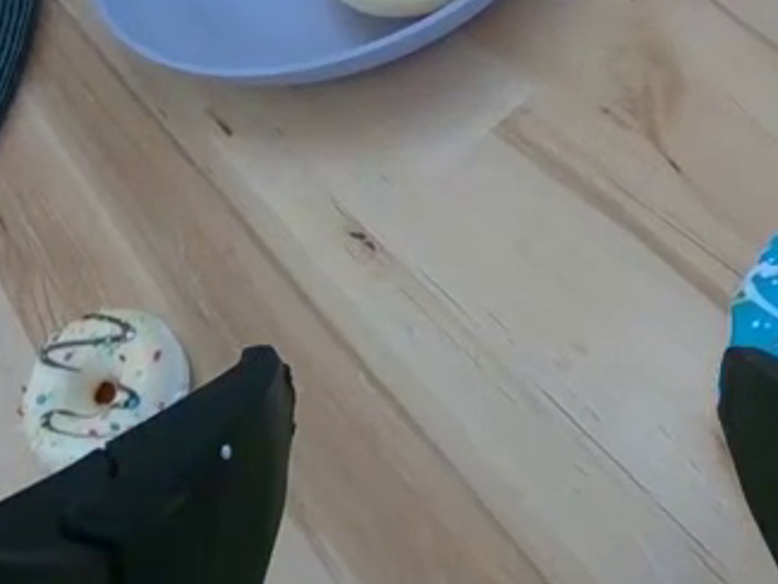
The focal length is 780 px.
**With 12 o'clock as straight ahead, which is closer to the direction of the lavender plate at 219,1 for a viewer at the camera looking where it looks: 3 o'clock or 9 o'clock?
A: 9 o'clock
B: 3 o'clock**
A: 9 o'clock

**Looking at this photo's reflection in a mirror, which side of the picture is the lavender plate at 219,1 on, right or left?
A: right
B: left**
A: right

